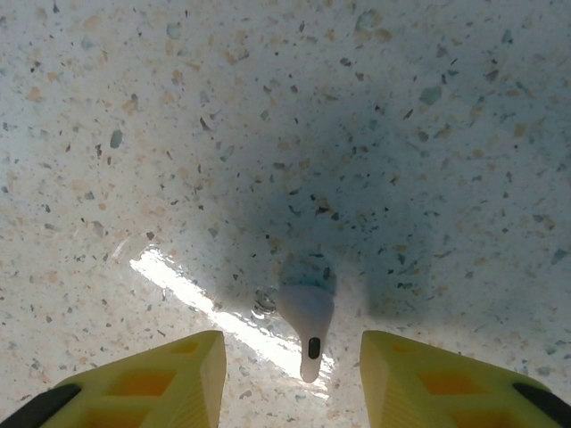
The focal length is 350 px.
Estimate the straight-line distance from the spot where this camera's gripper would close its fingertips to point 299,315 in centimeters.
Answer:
0.9

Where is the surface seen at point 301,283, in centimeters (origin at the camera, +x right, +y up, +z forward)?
(0.4, -1.9, 10.3)

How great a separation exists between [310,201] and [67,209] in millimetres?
75

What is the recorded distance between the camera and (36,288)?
116 mm

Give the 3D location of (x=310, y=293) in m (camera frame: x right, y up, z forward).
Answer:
(0.007, -0.021, 0.098)

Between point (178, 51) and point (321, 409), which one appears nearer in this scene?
point (178, 51)

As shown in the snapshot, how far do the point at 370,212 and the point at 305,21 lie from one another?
0.167ft

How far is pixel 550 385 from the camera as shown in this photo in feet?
0.33

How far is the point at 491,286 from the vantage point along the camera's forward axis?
96mm

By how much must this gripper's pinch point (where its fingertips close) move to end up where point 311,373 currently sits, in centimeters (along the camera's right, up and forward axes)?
(0.6, -1.4, 1.6)

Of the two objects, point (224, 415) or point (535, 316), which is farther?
point (224, 415)

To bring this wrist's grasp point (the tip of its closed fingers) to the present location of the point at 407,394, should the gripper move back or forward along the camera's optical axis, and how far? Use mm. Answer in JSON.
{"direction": "back", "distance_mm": 33}

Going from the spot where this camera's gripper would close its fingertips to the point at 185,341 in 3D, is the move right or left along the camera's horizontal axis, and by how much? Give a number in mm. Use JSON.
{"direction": "left", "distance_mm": 26}

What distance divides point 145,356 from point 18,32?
0.307 feet

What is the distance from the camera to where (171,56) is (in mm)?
91

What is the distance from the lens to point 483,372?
0.07 m

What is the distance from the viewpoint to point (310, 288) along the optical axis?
0.327 feet

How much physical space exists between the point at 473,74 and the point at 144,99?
0.09 metres

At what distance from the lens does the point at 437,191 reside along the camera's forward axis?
0.299 feet

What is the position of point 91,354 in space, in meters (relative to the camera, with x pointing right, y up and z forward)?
(-0.068, -0.047, 0.120)

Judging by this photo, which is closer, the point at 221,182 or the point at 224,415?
the point at 221,182

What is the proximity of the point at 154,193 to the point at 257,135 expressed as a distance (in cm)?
3.5

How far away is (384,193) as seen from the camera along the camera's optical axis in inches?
3.66

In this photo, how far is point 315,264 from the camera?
0.10m

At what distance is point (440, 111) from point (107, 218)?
0.10m
